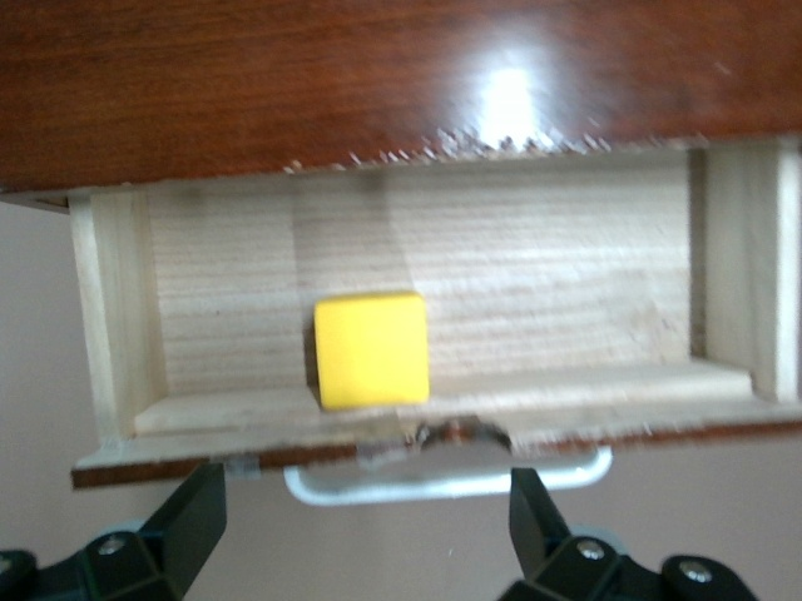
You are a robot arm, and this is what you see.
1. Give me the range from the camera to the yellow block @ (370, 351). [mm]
The camera is 217mm from the yellow block @ (370, 351).
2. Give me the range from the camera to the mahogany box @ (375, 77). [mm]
The camera is 172mm from the mahogany box @ (375, 77).
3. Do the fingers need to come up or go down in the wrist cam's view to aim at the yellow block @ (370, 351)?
Up, toward the yellow block @ (370, 351).
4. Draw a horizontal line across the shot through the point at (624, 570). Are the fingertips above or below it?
In the shot, the fingertips are above the point at (624, 570).
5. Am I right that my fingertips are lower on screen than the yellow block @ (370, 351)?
Yes.
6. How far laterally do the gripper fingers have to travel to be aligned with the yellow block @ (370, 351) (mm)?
4mm left, approximately.
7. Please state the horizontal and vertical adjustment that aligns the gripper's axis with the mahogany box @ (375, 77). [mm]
Go 1mm right and 138mm up.
